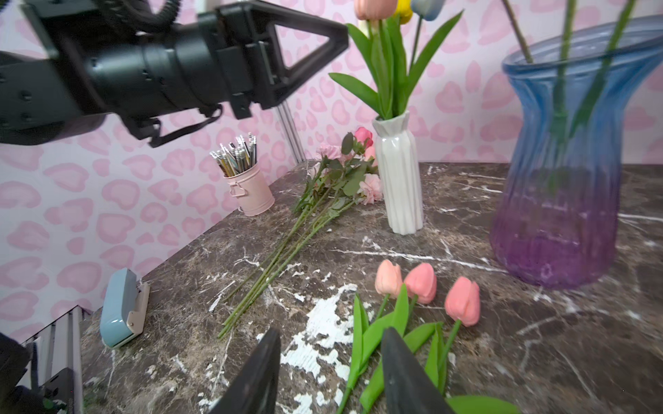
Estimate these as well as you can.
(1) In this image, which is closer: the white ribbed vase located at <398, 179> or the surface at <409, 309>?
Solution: The surface at <409, 309>.
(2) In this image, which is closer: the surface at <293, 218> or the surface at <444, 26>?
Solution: The surface at <444, 26>.
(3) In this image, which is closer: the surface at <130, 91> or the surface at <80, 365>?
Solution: The surface at <130, 91>.
